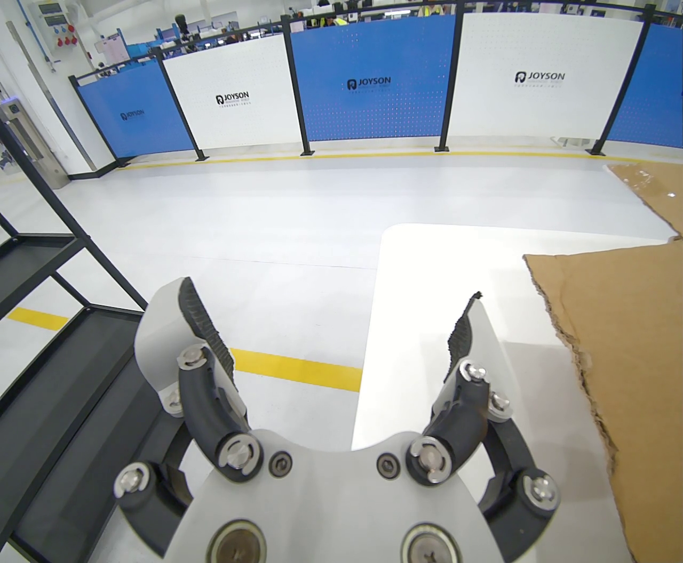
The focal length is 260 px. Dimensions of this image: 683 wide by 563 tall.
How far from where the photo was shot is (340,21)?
2019 millimetres

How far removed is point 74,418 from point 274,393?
61.7 cm

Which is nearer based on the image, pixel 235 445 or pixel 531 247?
pixel 235 445

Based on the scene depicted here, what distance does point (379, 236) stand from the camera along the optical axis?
1.66 m

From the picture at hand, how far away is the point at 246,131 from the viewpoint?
2.76 m

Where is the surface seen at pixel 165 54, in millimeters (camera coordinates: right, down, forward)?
(-1707, -2397, 2409)

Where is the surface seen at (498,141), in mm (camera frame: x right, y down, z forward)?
(1630, -1437, 2394)

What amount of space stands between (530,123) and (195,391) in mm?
3257

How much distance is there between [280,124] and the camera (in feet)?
8.68

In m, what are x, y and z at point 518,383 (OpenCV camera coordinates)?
(0.201, 0.102, 0.265)

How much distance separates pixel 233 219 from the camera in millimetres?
1975

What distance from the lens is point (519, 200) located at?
5.796ft

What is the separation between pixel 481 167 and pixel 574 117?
40.18 inches

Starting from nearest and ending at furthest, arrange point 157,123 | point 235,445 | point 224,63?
point 235,445, point 224,63, point 157,123

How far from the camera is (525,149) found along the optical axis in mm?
2347

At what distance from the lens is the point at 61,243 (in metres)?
0.63

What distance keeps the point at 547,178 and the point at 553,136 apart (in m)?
0.73

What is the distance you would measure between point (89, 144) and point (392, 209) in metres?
3.94

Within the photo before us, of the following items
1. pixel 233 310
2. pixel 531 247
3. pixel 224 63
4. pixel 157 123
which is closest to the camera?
pixel 531 247

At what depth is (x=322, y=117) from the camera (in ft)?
8.27

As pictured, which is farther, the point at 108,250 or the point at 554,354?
the point at 108,250

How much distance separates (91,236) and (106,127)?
6.710 ft

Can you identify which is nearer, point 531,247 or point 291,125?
point 531,247
